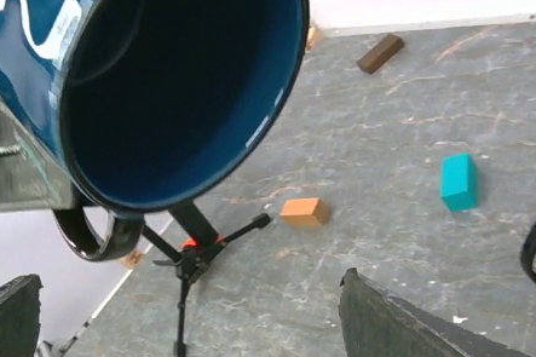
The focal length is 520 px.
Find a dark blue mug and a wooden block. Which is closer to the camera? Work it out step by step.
Dark blue mug: at (134, 30), depth ~ 21.0 cm
Wooden block: at (391, 42), depth ~ 71.1 cm
Comparison: 21.0 < 71.1
Answer: dark blue mug
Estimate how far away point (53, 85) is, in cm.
12.1
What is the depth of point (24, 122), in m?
0.146
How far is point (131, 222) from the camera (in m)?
0.175
